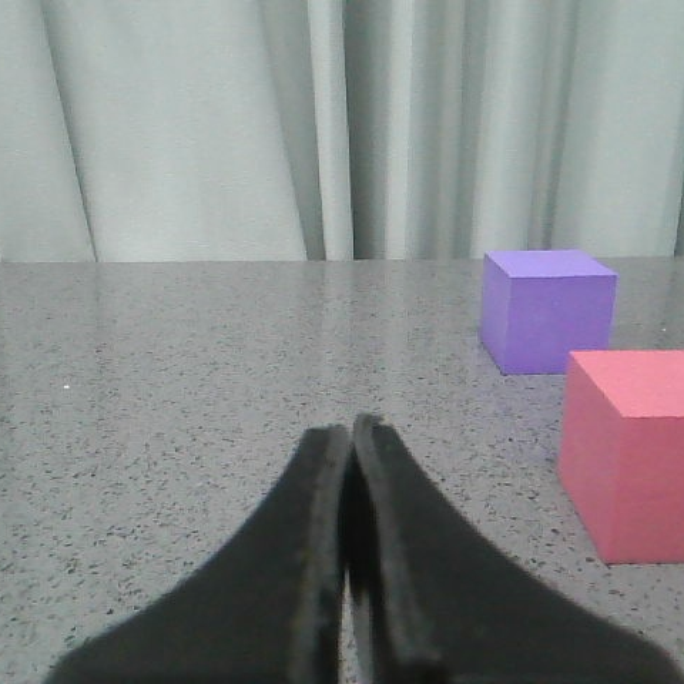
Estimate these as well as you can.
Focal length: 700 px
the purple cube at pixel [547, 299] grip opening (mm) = 79
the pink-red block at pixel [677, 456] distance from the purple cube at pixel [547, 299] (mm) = 165
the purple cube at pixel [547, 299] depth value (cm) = 39
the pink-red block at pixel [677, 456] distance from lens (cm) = 24
